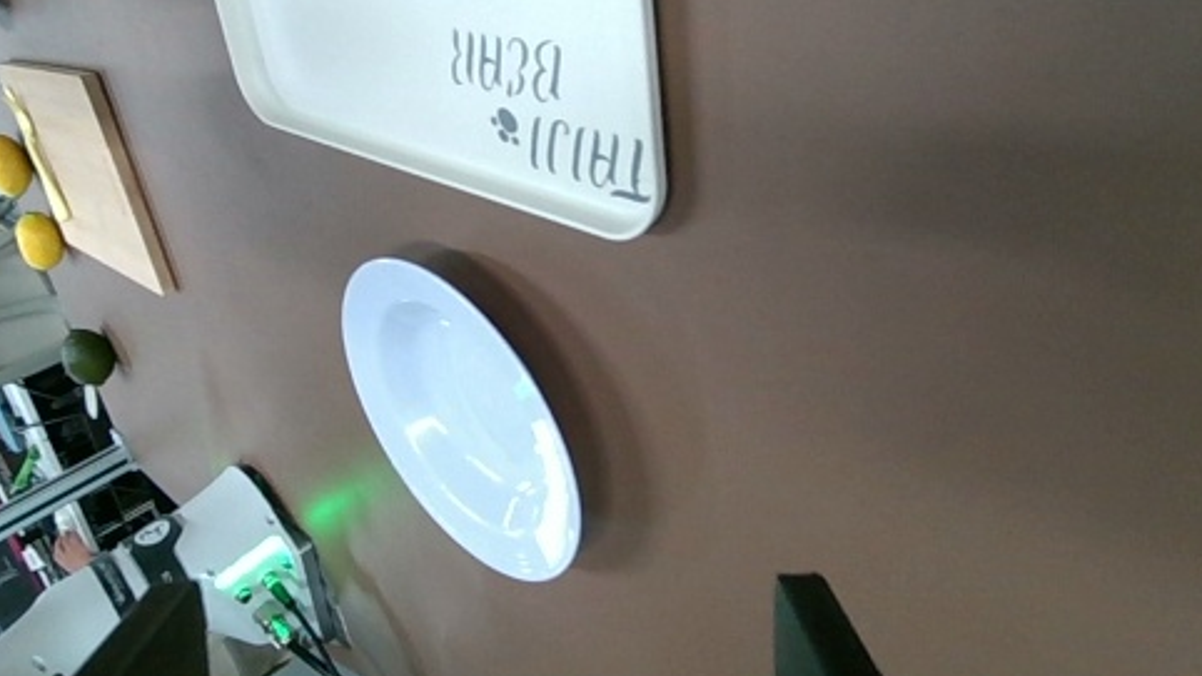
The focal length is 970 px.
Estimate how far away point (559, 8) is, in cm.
42.1
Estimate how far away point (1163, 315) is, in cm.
28.6
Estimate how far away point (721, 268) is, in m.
0.416
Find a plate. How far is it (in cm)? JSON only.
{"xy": [465, 417], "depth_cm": 62.1}
